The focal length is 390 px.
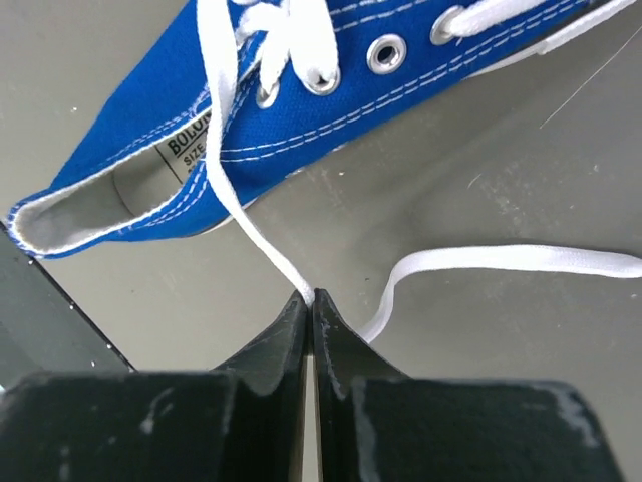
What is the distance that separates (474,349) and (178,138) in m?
0.164

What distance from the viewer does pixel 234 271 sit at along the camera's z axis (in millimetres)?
206

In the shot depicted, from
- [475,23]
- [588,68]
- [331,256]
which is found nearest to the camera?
[475,23]

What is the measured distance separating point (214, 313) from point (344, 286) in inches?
3.12

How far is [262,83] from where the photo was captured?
10.1 cm

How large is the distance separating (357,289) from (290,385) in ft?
0.408

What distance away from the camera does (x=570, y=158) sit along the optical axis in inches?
5.69

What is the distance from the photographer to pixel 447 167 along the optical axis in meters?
0.158

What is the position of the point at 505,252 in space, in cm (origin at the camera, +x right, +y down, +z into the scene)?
(7.7, 0.3, 16.3)

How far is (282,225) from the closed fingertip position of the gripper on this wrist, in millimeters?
51

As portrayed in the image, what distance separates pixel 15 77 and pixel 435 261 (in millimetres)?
231

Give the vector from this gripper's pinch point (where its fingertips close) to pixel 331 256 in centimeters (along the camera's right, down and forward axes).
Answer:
(0.9, -1.4, 3.8)

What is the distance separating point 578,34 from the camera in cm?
11.9

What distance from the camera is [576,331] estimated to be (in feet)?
0.546

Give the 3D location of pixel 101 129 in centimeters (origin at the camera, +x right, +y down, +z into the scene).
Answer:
(-8.2, -4.3, 14.5)

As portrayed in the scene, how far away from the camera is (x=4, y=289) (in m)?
0.260

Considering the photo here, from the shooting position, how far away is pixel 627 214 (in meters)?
0.146

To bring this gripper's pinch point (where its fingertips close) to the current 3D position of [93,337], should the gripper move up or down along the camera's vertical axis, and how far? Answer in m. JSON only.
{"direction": "down", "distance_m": 0.041}

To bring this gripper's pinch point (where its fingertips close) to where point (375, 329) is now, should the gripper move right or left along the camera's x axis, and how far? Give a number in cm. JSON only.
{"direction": "right", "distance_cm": 3.1}

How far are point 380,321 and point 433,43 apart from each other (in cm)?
13.0

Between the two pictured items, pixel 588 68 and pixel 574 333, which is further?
pixel 574 333

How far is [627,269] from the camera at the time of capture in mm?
152

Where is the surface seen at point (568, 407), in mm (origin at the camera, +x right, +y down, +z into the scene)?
(21, 14, 32)

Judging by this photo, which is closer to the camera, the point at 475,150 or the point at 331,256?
the point at 475,150

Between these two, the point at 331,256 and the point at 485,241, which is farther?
the point at 331,256

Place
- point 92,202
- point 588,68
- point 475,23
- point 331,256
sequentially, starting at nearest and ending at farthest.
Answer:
point 475,23 < point 588,68 < point 92,202 < point 331,256

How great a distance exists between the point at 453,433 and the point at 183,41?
14.8 cm
